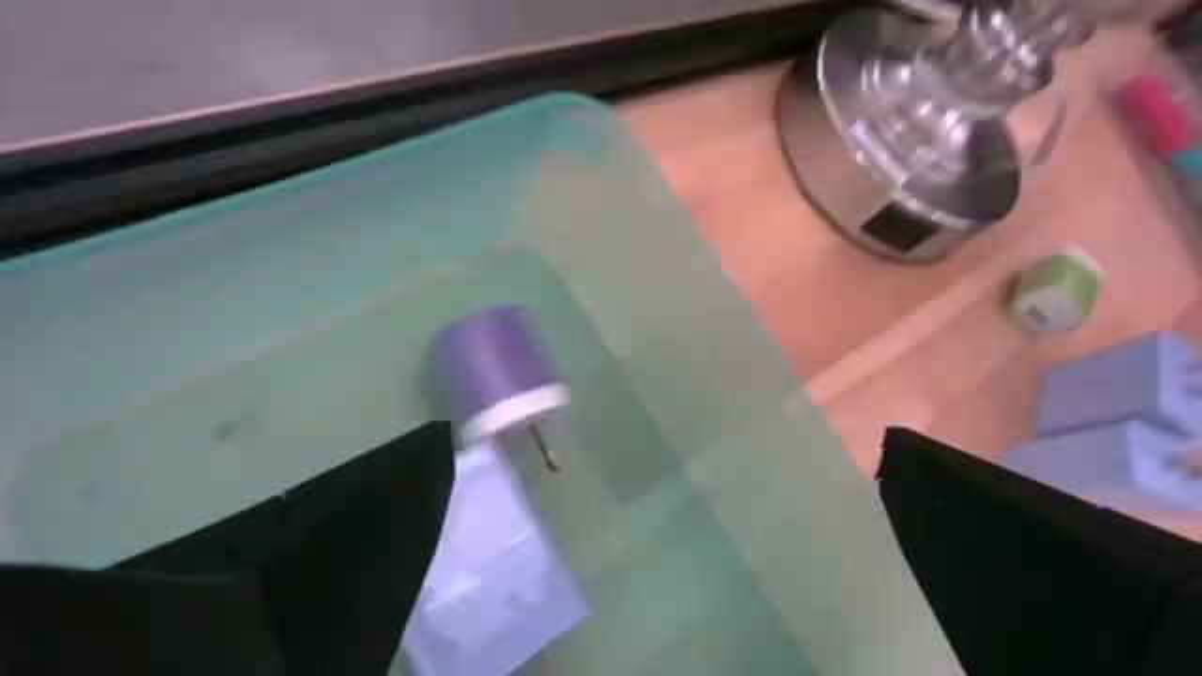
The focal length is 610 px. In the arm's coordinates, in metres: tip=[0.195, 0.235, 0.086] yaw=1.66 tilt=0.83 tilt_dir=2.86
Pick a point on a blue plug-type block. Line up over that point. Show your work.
Blue plug-type block: at (1137, 382)
Going straight down, the gripper lands at: (527, 520)
Offset right in the picture: about 0.258 m
Offset up in the picture: about 0.063 m
Picture right, in the arm's axes = (cos(yaw), sin(yaw)) = (cos(1.66), sin(1.66)) = (-0.089, 0.996)
Picture up, in the arm's axes = (-sin(yaw), cos(yaw)) = (-0.996, -0.089)
Move = offset right * picture right + offset up * picture up = 0.258 * (-0.089, 0.996) + 0.063 * (-0.996, -0.089) = (-0.086, 0.251) m
Goal = tip + move = (0.195, 0.235) + (-0.086, 0.251) = (0.109, 0.486) m
Distance to move = sqrt((-0.086)^2 + 0.251^2) = 0.265 m
Already lined up (within 0.02 m)? 0.265 >= 0.02, so no
